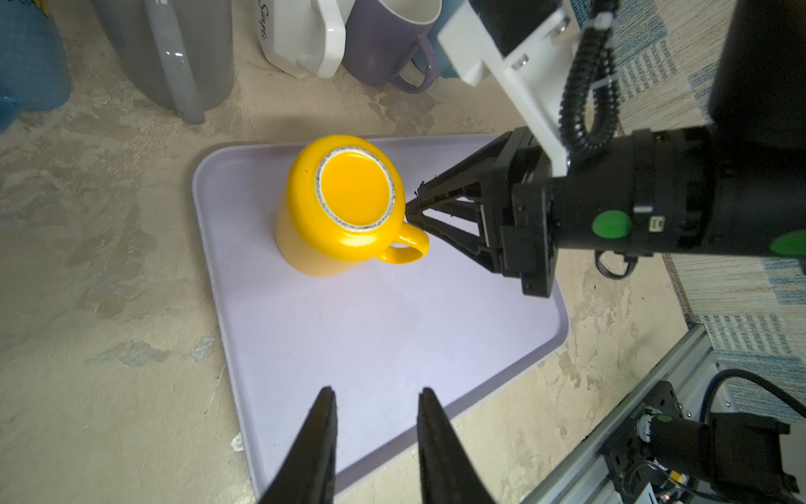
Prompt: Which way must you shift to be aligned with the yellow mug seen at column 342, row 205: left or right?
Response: left

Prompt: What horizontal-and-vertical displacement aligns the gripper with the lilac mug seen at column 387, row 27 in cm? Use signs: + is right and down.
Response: (0.5, -13.6)

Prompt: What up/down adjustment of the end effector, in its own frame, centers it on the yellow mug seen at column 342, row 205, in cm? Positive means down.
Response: -3.1

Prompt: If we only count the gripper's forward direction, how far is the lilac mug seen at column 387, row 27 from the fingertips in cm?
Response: 24.3

